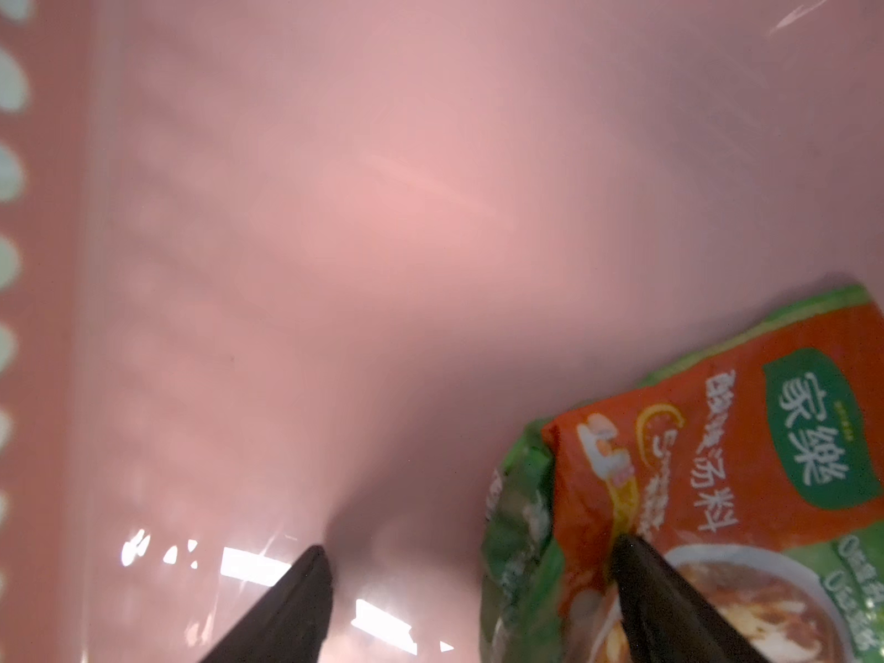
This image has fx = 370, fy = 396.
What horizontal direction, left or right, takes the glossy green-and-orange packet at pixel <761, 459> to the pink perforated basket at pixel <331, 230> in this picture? Left
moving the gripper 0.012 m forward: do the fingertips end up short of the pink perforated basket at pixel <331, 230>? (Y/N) Y
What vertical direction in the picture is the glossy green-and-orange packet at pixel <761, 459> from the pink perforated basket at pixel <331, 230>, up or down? Down
